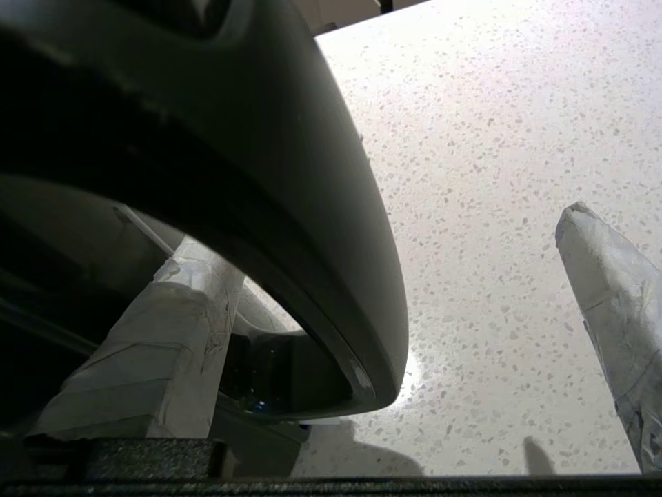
Q1. Need depth of the point at (516, 101) from the camera. Give it in cm. Answer in JSON.
A1. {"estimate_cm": 31.9}

Q2. Need depth of the point at (386, 133) from the camera. Give it in cm. Answer in JSON.
A2. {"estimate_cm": 32.2}

Q3. Need depth of the point at (510, 443) from the camera. Give it in cm. Answer in JSON.
A3. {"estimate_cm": 20.3}

Q4. Need depth of the point at (656, 235) from the camera. Give it in cm. Answer in JSON.
A4. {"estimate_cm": 24.4}

Q5. Need depth of the point at (504, 74) from the camera. Give it in cm. Answer in JSON.
A5. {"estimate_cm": 33.6}

Q6. Need depth of the point at (362, 46) from the camera. Give it in cm. Answer in JSON.
A6. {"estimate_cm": 38.0}

Q7. What depth would a depth sensor at the camera report for the point at (478, 323)? Give it in cm. Answer in JSON.
A7. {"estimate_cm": 23.6}

Q8. From the point at (478, 323), how far is the point at (386, 133)? Give it in cm. Answer in JSON.
A8. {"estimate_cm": 15.7}

